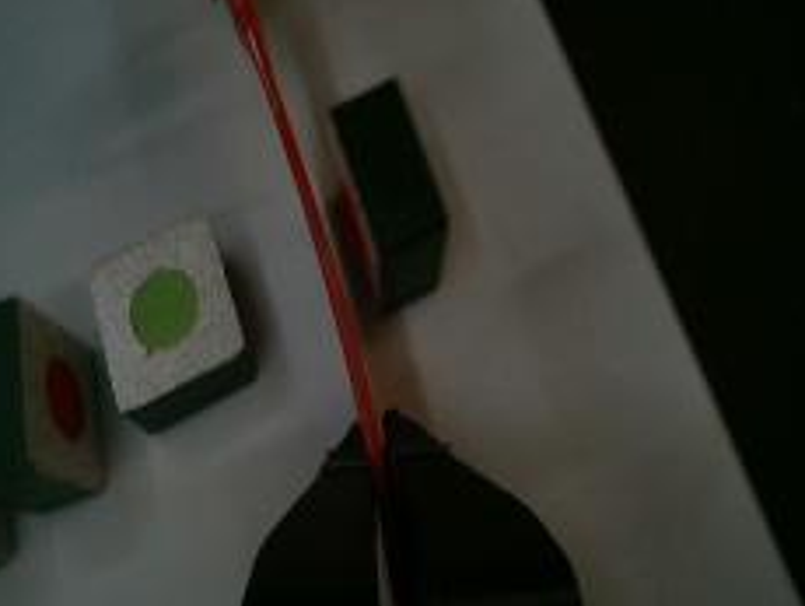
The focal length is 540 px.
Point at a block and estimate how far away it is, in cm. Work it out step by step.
Position in the image: (176, 345)
Opposite edges: (105, 346), (232, 305)
Size in pixels = sqrt((232 - 105)**2 + (346 - 305)**2) = 133 px
Actual size ~ 3.5 cm
Distance = focal length * actual size / size in pixels = 540 * 3.5 / 133 = 14.2 cm
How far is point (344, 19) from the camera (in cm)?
19.6
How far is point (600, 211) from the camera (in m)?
0.177
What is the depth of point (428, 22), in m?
0.194
